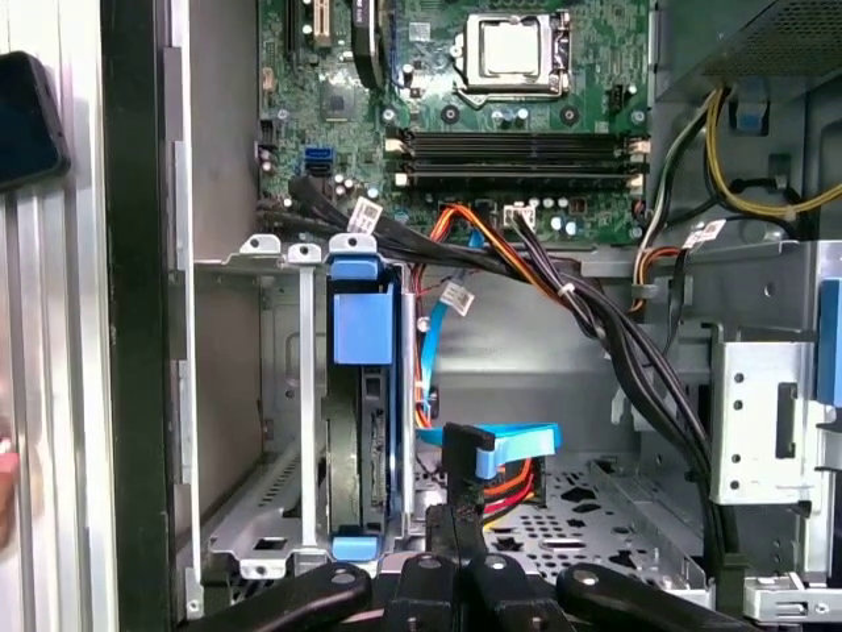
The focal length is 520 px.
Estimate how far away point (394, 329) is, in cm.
20.1
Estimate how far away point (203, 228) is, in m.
0.248
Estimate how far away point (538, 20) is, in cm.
31.9
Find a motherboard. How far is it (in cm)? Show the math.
Pixel: (501, 108)
Edges: (261, 123), (647, 123)
Apparent span = 647 - 261 = 386 px
Actual span ≈ 24.1 cm
Distance = focal length × actual span / apparent span = 520 × 24.1 / 386 = 32.5 cm
